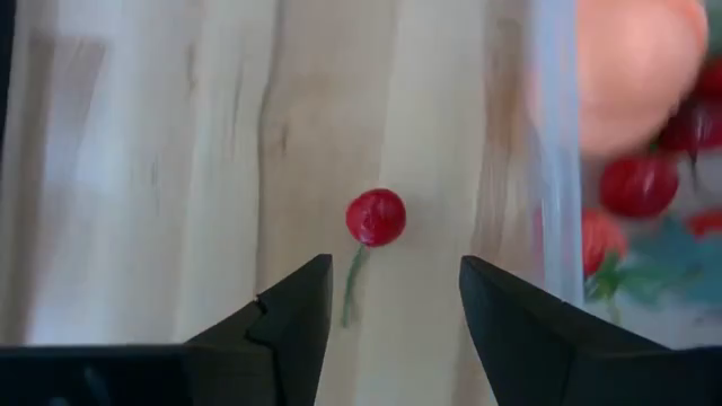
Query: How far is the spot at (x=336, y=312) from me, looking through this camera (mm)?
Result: 189 millimeters.
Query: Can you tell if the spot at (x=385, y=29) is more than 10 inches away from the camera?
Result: No
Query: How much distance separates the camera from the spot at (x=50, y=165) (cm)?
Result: That's 19.7 centimeters.
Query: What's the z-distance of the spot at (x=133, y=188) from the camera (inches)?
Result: Roughly 7.9 inches from the viewpoint.
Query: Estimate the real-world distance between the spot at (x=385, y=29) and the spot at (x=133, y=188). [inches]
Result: 6.3 inches
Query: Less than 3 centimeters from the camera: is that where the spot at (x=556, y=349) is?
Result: No
